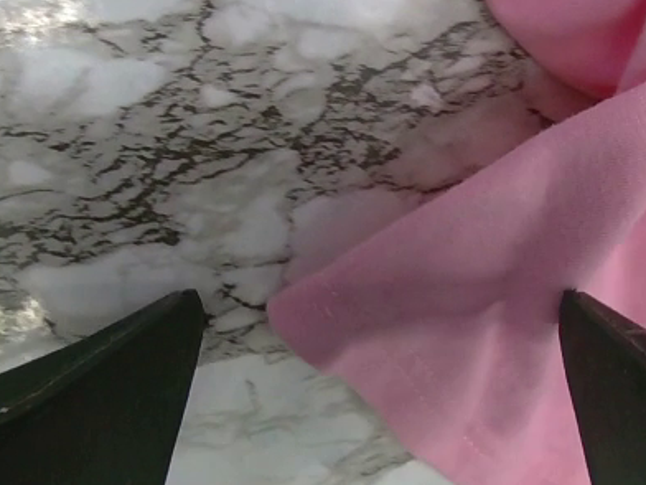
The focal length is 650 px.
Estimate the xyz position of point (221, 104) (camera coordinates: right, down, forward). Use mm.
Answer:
(-22, -30, 143)

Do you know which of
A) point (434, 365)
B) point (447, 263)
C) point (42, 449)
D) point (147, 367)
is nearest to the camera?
point (42, 449)

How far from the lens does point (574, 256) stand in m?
0.142

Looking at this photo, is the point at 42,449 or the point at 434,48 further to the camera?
the point at 434,48

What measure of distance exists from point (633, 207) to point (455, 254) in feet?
0.132

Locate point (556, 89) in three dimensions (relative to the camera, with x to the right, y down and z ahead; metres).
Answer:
(0.060, -0.039, 0.159)

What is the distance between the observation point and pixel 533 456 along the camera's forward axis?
0.630 feet

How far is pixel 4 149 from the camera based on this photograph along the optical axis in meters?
0.138

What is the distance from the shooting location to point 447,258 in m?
0.145

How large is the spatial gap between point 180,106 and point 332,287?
5.3 cm

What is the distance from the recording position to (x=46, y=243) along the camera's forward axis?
0.146 m

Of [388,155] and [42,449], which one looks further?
[388,155]

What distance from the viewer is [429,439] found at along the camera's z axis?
7.12 inches

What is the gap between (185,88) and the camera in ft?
0.462

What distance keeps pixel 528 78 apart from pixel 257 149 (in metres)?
0.070

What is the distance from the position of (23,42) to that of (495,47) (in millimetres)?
102

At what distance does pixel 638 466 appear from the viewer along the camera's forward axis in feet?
0.317

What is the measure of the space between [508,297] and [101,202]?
0.312 ft

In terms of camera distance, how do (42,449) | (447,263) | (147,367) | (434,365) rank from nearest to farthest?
(42,449) → (147,367) → (447,263) → (434,365)

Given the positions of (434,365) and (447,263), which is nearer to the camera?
(447,263)

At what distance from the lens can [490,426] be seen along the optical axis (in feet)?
0.589

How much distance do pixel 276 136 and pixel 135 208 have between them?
0.113ft

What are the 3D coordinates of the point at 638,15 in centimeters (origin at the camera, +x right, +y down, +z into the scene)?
(6.6, -4.7, 12.6)
